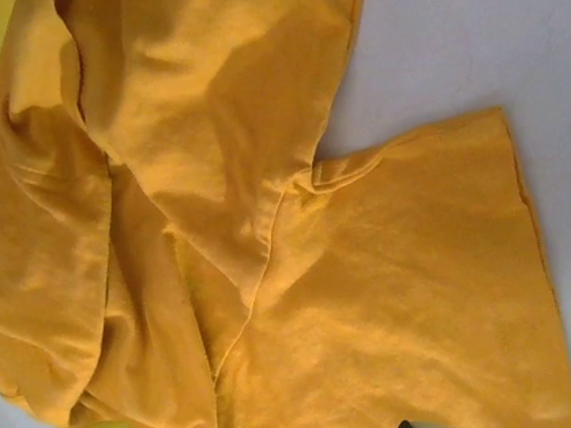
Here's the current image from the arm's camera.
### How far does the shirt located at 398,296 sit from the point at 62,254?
16.1 cm.

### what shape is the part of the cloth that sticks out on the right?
it's a wide, roughly four-sided flap, like a short sleeve.

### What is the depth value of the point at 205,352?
25.0 cm.

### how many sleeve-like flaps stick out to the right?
just one

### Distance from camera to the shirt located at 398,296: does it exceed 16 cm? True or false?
True.

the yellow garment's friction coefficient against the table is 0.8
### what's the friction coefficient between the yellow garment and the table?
it's 0.8.

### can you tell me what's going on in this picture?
a yellow-orange piece of clothing is lying rumpled on a pale, plain surface. it has folds and seams running through it, and one part that looks like a short sleeve sticks out to the right. small bits of something yellow-green and something dark show at the bottom edge.

